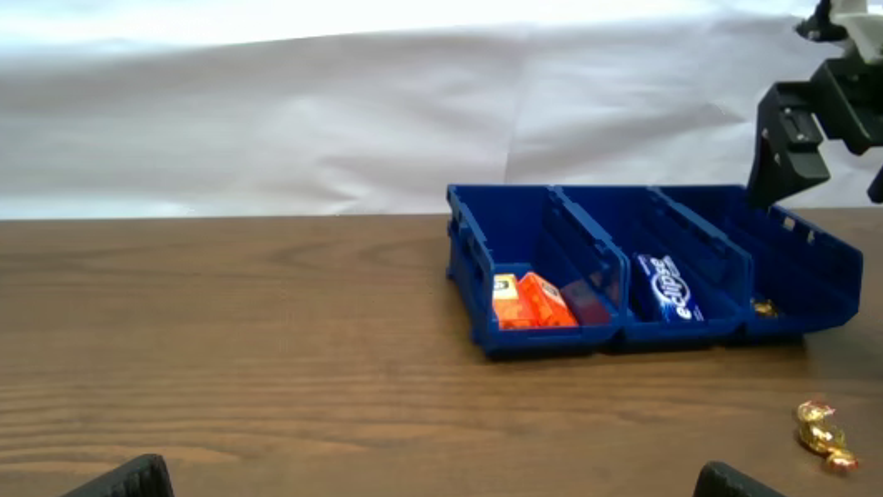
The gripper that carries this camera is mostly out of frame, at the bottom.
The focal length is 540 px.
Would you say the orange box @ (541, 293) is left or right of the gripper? Looks like right.
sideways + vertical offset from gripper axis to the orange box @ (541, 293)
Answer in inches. It's 2.9 in right and 4.4 in down.
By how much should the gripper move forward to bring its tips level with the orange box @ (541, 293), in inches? Around 12.2 in to go.
